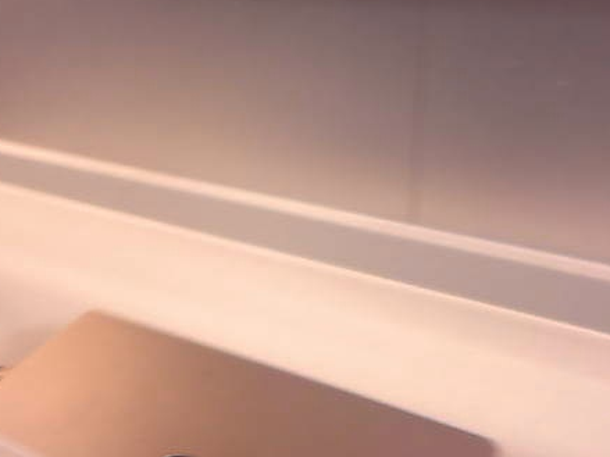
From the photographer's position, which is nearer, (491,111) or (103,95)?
(491,111)

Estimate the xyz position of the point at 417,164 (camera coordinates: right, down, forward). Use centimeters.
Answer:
(9.1, -5.2, 51.9)

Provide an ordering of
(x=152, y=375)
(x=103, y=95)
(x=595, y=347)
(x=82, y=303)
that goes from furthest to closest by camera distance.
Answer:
(x=103, y=95), (x=82, y=303), (x=595, y=347), (x=152, y=375)

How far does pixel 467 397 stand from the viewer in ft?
1.454

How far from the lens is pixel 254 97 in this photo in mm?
555

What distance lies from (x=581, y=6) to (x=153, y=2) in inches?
13.33

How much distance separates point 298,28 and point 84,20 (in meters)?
0.223

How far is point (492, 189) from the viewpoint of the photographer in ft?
1.645

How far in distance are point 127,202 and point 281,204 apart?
0.188m

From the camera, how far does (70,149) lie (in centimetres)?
69.4

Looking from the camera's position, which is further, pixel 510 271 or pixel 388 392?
pixel 510 271

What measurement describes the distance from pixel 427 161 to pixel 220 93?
19.4 cm

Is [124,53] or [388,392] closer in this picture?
[388,392]

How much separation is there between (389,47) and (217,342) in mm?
262

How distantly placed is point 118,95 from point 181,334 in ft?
0.852

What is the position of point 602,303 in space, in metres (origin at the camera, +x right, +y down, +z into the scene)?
(0.226, 0.057, 0.492)

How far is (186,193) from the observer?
62.8 centimetres

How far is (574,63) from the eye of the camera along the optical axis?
43.4 cm

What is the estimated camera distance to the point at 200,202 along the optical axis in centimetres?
62.5

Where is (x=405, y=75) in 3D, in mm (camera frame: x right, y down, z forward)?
(75, -115, 487)

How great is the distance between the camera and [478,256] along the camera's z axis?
519 mm

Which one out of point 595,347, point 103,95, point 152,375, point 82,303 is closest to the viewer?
point 152,375

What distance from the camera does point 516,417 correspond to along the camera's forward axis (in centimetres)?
42.7
